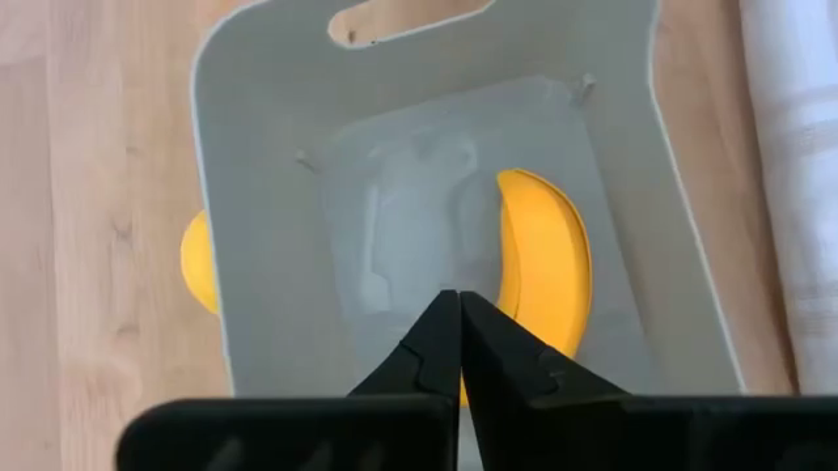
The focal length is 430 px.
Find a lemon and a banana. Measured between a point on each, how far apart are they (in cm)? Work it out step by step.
Lemon: pixel (198, 263), depth: about 16.6 cm
Banana: pixel (540, 267), depth: about 14.8 cm
Difference in the image plane: about 12.9 cm
Depth difference = 16.6 - 14.8 = 1.8 cm
Distance = sqrt(difference in the image plane^2 + depth difference^2) = sqrt(12.9^2 + 1.8^2) = 13.0 cm
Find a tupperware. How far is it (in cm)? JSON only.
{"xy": [263, 172], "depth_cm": 15.4}
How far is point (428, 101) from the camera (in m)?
0.193
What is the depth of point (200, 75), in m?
0.125
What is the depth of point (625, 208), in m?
0.169
